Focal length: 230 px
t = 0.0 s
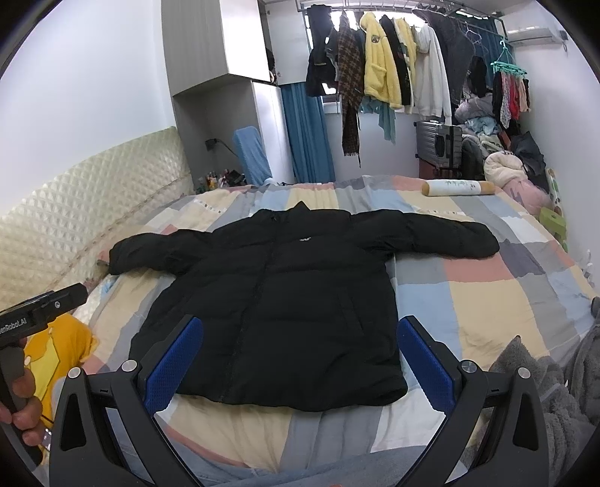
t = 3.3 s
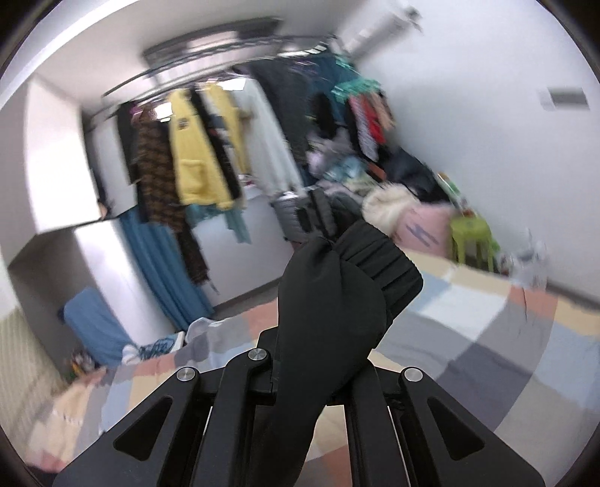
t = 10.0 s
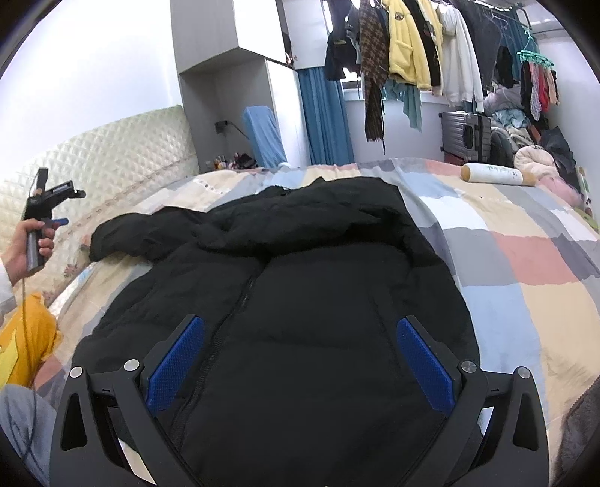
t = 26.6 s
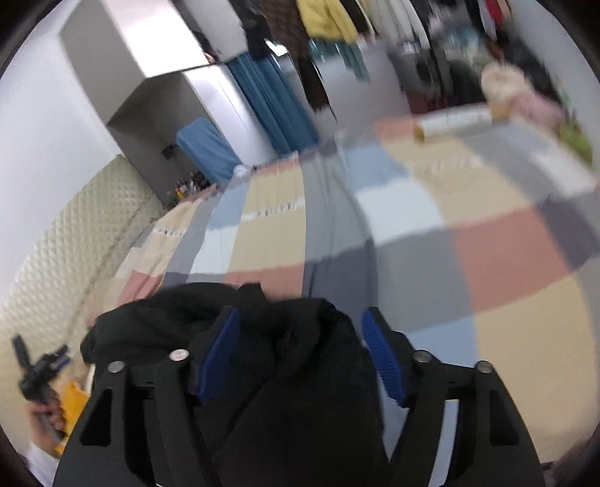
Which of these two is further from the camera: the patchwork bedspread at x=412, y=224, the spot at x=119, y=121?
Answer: The spot at x=119, y=121 is the farther one.
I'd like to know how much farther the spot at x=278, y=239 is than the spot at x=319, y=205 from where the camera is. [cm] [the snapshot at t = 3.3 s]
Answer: 56.4 centimetres behind.
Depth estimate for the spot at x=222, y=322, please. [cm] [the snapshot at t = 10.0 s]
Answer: The camera is 25.8 centimetres from the spot at x=222, y=322.
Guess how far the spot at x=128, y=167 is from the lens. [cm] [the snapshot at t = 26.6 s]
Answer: Roughly 101.6 centimetres.
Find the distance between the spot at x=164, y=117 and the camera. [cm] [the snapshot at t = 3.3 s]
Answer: 90.5 centimetres.
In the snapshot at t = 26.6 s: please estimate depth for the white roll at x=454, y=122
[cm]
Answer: I'd say 50.6 centimetres.
